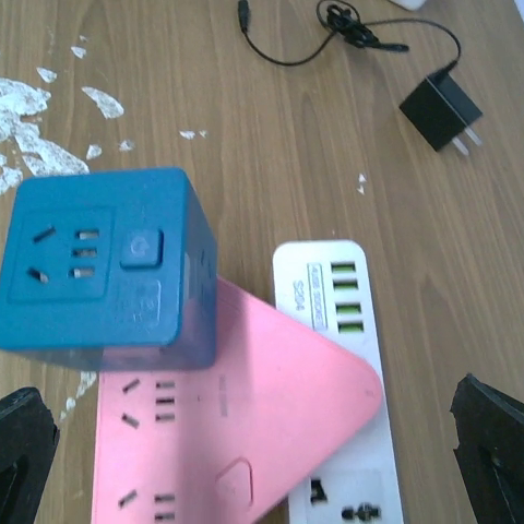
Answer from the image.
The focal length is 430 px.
1. Is the white oblong power strip near <321, 277> leftward or rightward of the gripper?
Right, that's it.
2. What is the up/down distance the TCP must travel in the tool frame to align with the pink triangular socket strip near <210, 447>?
6.4 cm down in the wrist view.
3. How far do I need to slide sideways to line up with the pink triangular socket strip near <210, 447>?
1.6 cm to the left, more or less.
4. Along the approach axis only, how far from the fingertips to the pink triangular socket strip near <210, 447>?
4.4 cm from the fingertips.
